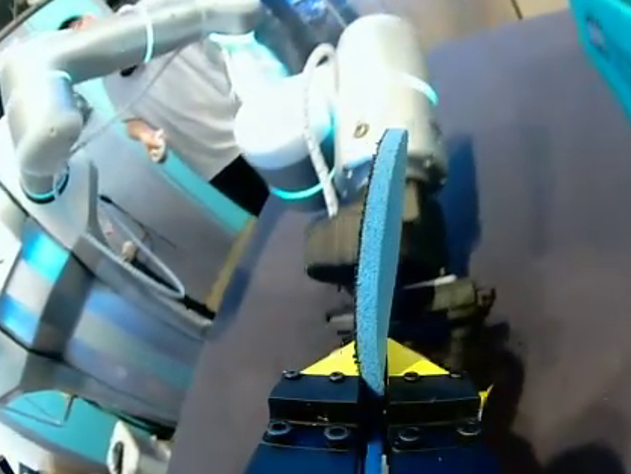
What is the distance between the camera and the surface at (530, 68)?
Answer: 36 cm
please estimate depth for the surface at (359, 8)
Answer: 167 cm
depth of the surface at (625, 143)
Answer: 20 cm
